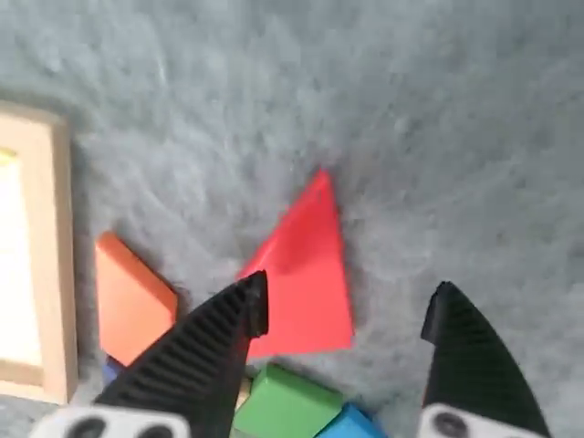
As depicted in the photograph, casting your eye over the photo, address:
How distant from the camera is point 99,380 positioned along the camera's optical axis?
17.5 centimetres

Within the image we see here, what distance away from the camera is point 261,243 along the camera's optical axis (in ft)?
0.45

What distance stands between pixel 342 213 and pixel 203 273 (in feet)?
0.18

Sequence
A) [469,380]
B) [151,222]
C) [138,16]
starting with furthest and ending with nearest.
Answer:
[151,222] > [138,16] > [469,380]

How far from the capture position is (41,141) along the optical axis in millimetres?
115

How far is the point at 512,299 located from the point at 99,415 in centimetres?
13.0

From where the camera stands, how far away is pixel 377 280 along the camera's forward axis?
0.469 feet

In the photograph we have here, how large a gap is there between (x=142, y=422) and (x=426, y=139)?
3.84 inches

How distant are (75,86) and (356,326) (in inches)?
4.74

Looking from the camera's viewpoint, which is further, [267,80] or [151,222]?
[151,222]

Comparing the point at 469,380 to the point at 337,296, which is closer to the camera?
the point at 469,380

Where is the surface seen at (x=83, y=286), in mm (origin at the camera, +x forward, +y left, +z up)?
(152, 80, -25)

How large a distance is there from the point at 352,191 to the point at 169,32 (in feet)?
0.22

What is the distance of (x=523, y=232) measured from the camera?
0.427 feet

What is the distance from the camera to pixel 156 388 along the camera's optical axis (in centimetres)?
8.3

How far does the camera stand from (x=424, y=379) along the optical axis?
16.5cm

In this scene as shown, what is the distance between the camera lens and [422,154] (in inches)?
4.72

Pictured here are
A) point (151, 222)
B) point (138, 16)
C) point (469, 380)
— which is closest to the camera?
point (469, 380)

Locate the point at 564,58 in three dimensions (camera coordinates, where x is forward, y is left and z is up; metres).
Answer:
(0.106, -0.068, 0.041)

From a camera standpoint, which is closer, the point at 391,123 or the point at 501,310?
the point at 391,123

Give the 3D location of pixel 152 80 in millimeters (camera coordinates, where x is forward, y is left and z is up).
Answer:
(114, 41, 38)

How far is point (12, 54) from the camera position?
112 mm

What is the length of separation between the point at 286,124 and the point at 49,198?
0.242ft
